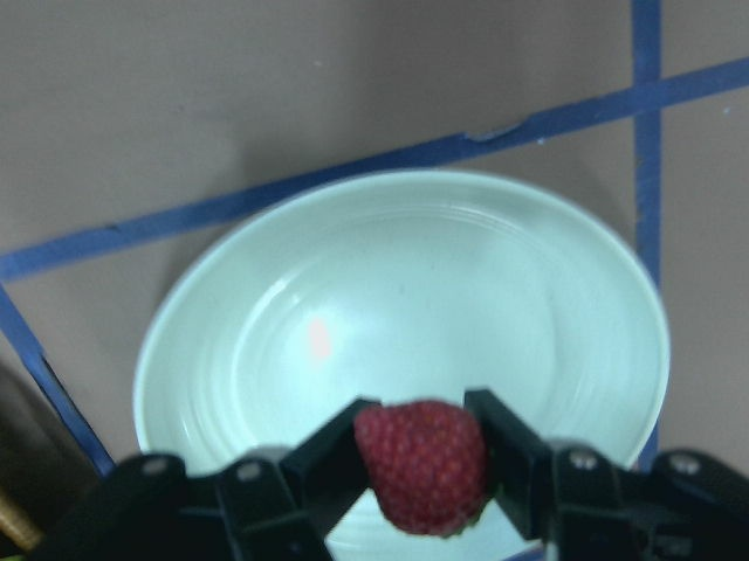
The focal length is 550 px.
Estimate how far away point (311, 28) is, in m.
0.165
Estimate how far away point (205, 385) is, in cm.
20.3
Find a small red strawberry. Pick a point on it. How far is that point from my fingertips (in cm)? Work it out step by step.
Where the fingertips would meet: at (423, 411), depth ≈ 15.9 cm
Small red strawberry: at (423, 449), depth ≈ 11.9 cm
Forward = object depth − fingertip depth = 11.9 − 15.9 = -4.0 cm
Right of the fingertips ≈ -0.3 cm
Down from the fingertips ≈ -0.2 cm
Total distance = √(forward² + right² + down²) = √((-4.0)² + (-0.3)² + (-0.2)²) = 4.0 cm
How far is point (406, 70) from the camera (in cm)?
17.3
